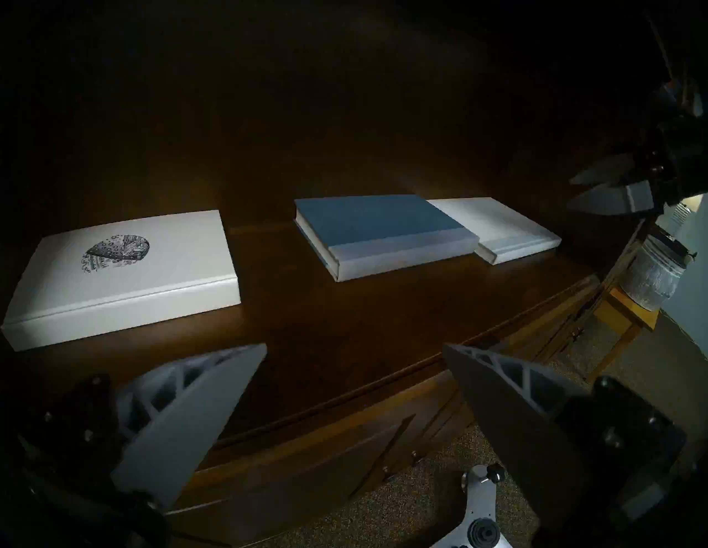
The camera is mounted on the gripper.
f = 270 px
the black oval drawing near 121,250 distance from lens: 25.0 cm
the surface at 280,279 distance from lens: 30.0 cm
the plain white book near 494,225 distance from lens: 48.0 cm
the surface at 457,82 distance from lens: 39.6 cm
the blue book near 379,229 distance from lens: 36.4 cm
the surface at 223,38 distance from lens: 23.4 cm
